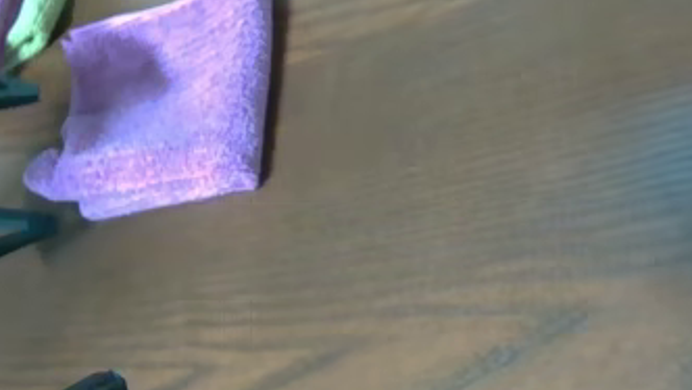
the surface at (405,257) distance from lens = 0.319 m.
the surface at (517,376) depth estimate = 0.266 m.
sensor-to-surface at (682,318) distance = 0.238 m.
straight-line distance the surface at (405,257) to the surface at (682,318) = 0.127 m.
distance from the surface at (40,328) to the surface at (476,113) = 0.301 m.
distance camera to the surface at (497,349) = 0.275 m.
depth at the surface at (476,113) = 0.330 m.
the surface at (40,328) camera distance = 0.447 m.
